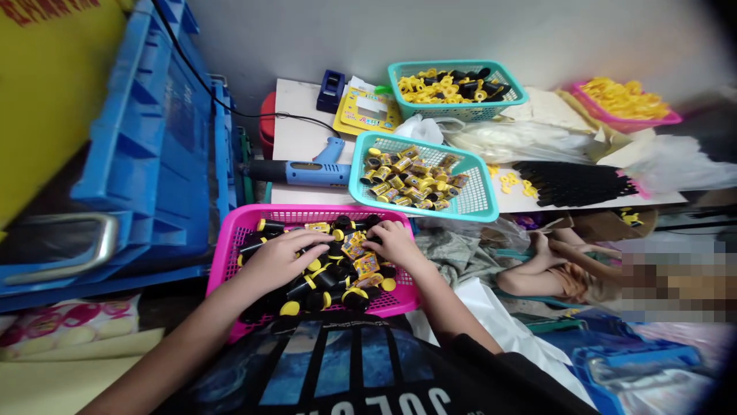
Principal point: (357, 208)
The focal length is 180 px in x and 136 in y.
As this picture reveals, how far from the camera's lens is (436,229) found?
2.278 feet

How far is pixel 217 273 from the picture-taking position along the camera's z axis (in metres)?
0.269

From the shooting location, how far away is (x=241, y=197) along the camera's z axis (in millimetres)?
603

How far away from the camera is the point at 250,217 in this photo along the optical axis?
1.102ft

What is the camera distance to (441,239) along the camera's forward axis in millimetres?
669

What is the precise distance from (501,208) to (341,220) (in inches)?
20.07

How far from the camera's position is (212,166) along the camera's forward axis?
0.403m

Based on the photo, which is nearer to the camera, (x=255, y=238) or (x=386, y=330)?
(x=386, y=330)

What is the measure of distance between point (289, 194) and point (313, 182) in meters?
0.073

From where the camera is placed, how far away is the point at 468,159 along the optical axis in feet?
1.621

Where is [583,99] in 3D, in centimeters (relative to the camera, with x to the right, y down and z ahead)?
(77.9, -49.9, 62.2)

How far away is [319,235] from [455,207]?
16.37 inches

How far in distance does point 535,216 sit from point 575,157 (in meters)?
0.305

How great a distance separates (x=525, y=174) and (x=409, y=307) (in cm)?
72.1

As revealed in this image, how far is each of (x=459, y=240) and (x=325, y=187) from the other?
0.536 m

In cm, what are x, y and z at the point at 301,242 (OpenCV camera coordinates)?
(-7.2, 5.5, 23.1)

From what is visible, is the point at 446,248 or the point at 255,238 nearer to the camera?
the point at 255,238

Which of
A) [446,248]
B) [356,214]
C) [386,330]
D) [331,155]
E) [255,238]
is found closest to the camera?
[386,330]

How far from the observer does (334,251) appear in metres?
0.372

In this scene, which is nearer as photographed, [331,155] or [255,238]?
[255,238]

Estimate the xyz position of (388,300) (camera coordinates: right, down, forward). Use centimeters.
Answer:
(6.0, 23.4, 35.4)

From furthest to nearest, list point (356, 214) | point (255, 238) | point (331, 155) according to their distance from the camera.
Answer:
point (331, 155) → point (356, 214) → point (255, 238)

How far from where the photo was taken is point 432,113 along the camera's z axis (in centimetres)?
50.0
